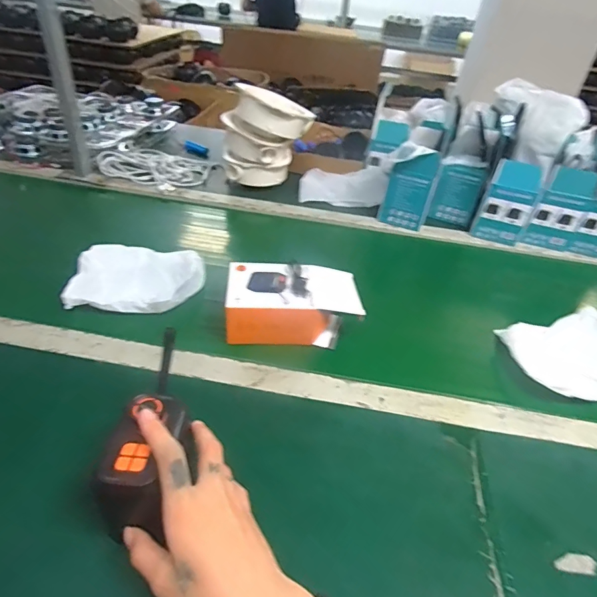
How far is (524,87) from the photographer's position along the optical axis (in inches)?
35.45

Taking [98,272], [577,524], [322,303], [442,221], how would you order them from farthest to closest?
[442,221]
[98,272]
[322,303]
[577,524]

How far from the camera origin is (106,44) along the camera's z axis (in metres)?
2.300

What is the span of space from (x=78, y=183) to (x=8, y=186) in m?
0.243

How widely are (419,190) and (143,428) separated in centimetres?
66.1

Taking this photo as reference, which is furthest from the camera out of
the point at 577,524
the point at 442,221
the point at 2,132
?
the point at 2,132

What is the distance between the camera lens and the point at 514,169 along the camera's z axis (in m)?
0.753

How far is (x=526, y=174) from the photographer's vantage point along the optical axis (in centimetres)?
74.9

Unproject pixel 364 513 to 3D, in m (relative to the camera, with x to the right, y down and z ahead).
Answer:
(0.059, 0.194, 0.376)

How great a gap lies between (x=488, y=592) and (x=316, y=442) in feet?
0.616

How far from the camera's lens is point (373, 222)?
0.836 m

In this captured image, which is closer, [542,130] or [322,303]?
[322,303]

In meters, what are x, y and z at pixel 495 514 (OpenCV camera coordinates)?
(0.184, 0.202, 0.389)

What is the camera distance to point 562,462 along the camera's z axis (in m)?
0.437

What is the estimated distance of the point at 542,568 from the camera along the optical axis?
0.355m

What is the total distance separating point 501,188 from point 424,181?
14.2 cm

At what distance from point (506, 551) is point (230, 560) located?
10.01 inches

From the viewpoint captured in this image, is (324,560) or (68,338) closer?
(324,560)

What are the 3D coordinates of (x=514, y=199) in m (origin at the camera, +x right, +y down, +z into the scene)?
(0.399, -0.183, 0.769)

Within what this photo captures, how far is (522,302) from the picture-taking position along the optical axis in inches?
32.96

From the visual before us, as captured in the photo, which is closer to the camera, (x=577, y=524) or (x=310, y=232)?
(x=577, y=524)

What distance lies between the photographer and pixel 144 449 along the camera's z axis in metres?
0.310

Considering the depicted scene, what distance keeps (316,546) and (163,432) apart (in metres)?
0.170
